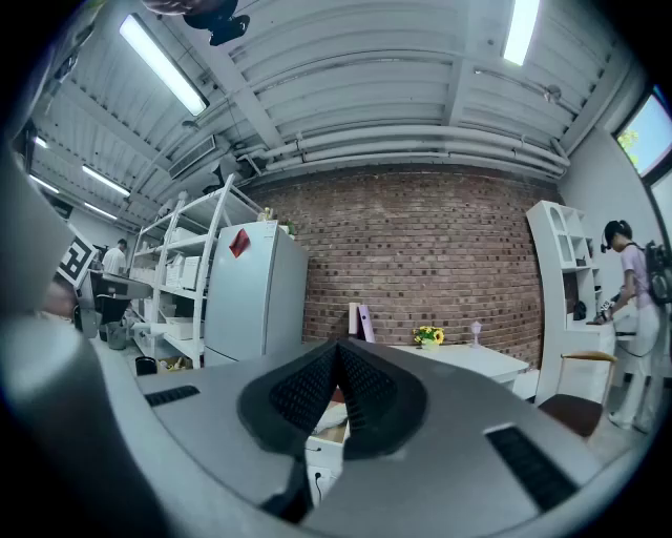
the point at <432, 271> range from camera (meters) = 1.278
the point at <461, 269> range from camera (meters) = 1.217
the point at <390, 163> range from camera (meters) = 1.741
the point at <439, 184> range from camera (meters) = 1.508
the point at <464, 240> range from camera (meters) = 1.279
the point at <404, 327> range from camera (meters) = 1.203
